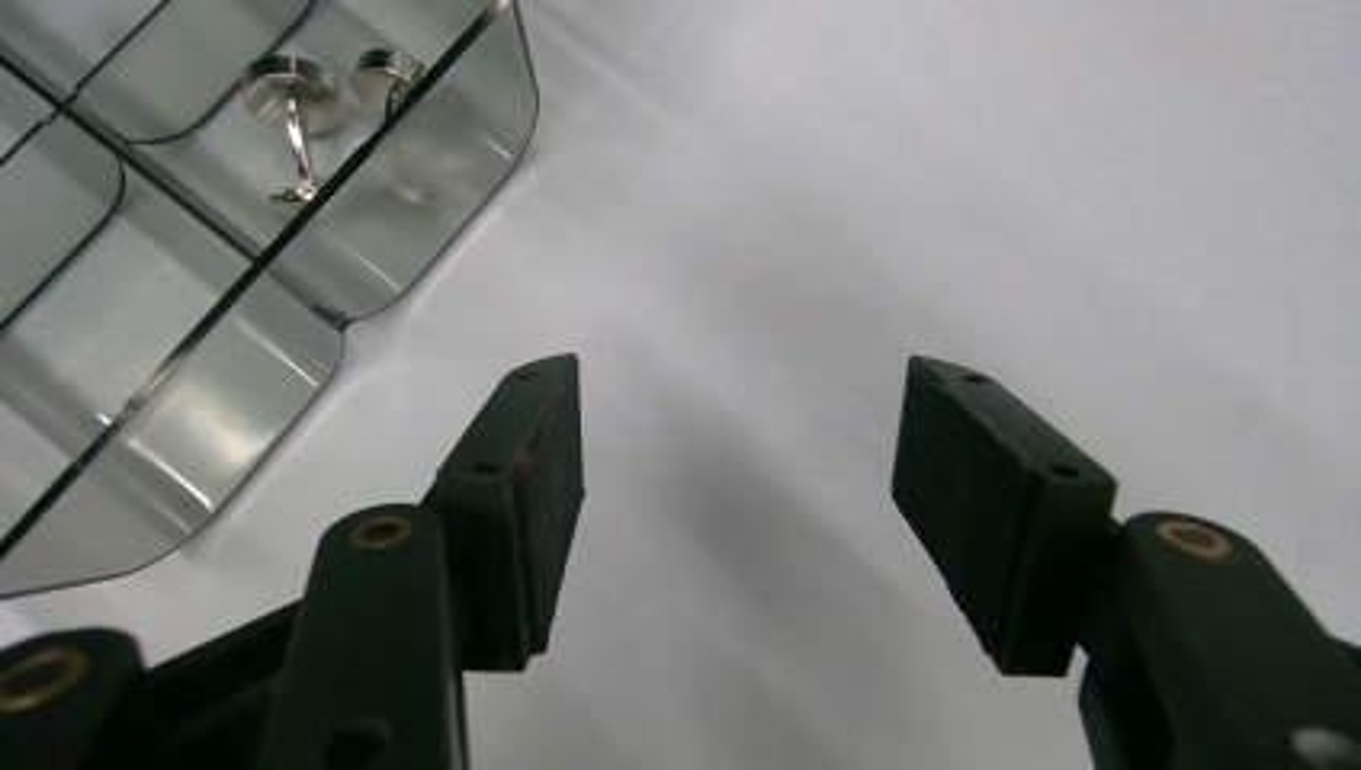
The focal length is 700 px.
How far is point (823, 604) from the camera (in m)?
0.141
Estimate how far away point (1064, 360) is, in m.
0.151
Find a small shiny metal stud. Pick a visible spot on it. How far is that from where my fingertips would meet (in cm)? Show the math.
Where the fingertips would meet: at (734, 425), depth ≈ 11.2 cm
Small shiny metal stud: at (390, 72), depth ≈ 15.3 cm
Ahead = object depth - fingertip depth = 15.3 - 11.2 = 4.1 cm
Right of the fingertips ≈ -7.3 cm
Down from the fingertips ≈ -7.6 cm
Total distance = √(ahead² + right² + down²) = √(4.1² + (-7.3)² + (-7.6)²) = 11.3 cm
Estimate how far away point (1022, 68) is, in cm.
16.1
